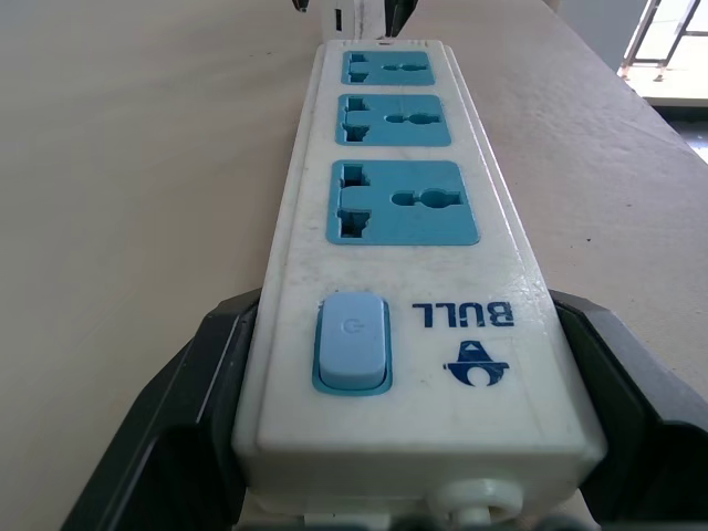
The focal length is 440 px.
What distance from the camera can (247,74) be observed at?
9.97 inches

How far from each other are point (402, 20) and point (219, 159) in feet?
0.482

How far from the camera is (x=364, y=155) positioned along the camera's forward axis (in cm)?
11.5

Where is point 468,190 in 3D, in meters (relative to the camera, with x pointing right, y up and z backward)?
(0.027, 0.018, -0.104)

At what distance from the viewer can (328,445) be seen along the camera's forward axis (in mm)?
62

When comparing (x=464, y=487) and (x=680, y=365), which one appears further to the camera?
(x=680, y=365)

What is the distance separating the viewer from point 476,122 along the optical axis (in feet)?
0.431

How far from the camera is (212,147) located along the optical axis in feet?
0.640

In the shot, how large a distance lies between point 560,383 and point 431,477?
2.5cm

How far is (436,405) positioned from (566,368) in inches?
0.89

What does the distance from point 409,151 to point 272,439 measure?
0.082 meters

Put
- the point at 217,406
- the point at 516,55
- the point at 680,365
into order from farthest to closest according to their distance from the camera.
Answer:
1. the point at 516,55
2. the point at 680,365
3. the point at 217,406

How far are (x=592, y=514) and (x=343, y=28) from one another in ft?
0.815

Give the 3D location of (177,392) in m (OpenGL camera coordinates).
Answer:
(-0.025, -0.018, -0.062)

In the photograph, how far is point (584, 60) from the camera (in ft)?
0.888

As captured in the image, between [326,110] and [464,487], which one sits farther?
[326,110]

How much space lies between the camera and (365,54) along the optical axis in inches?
6.81

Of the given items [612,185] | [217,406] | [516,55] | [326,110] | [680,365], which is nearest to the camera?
[217,406]

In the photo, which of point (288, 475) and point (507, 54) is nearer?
point (288, 475)

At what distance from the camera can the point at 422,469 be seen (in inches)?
2.55

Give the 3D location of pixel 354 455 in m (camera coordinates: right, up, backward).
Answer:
(0.000, -0.027, -0.062)

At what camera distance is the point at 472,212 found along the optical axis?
9.8cm

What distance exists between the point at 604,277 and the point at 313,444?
0.118 meters
